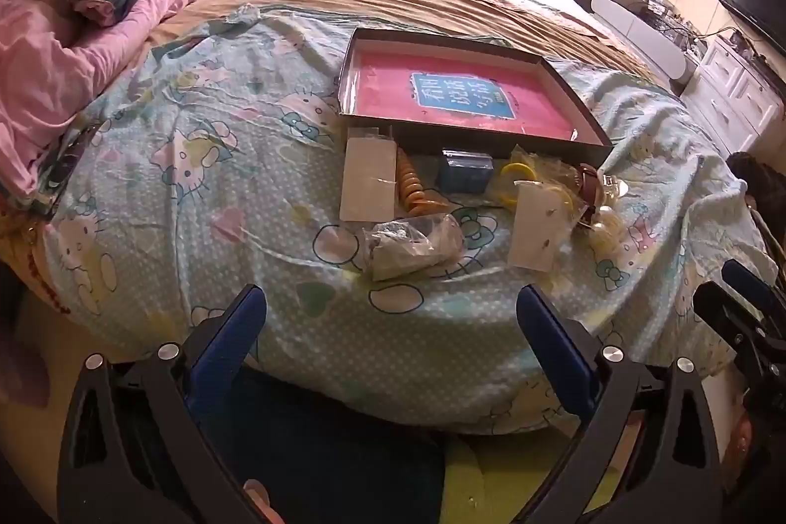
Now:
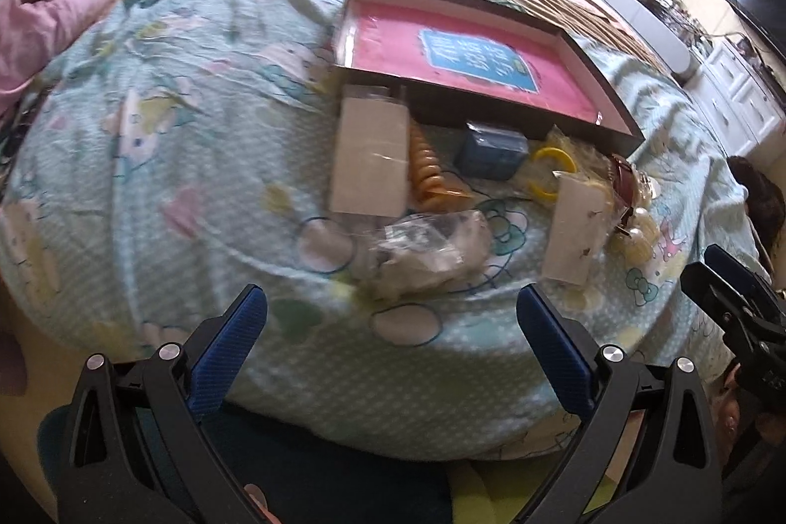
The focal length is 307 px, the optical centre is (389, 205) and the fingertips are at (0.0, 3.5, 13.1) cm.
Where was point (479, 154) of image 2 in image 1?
[453, 174]
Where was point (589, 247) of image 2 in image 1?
[548, 239]
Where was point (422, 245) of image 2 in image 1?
[402, 237]
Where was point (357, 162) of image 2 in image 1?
[359, 184]
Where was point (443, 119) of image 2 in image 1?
[427, 149]
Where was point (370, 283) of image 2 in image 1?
[368, 268]
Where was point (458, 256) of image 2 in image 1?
[430, 245]
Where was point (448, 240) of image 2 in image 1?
[424, 236]
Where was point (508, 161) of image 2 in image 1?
[478, 177]
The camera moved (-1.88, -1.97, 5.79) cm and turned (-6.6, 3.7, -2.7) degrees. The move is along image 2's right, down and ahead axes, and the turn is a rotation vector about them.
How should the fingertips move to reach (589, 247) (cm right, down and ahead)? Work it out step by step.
In image 1: (548, 239)
Lens distortion: too large to triangulate
Depth ≈ 16.6 cm
Right of the camera ≈ 12.9 cm
Down from the camera ≈ 2.7 cm
Offset = (right, down, depth) - fingertips = (12.9, 2.7, 16.6) - (0.0, 3.5, 13.1) = (12.9, -0.8, 3.5) cm
Between the fingers? no
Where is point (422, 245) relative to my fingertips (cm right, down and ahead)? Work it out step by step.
In image 1: (402, 237)
Lens distortion: small
Without the rotation = (402, 237) rotated by (6.6, -3.7, 2.7) degrees = (381, 202)
Shift in y = 202 - 245 = -43 px
Pixels from centre = 202 - 205 = -3 px
Depth = (focal length · move down - pixels from centre · move ahead) / shift = (307 · (-1.97) - (-3) · 5.79) / (-43) = (-604.79 - (-17.37)) / (-43) = -587.42 / (-43) = 13.7 cm
Right of the camera = (x - centre x) · depth / focal length = (422 - 389) · 13.7 / 307 = 1.5 cm
Down from the camera = (y - centre y) · depth / focal length = (245 - 205) · 13.7 / 307 = 1.8 cm
Offset = (right, down, depth) - fingertips = (1.5, 1.8, 13.7) - (0.0, 3.5, 13.1) = (1.5, -1.7, 0.6) cm
Between the fingers? maybe
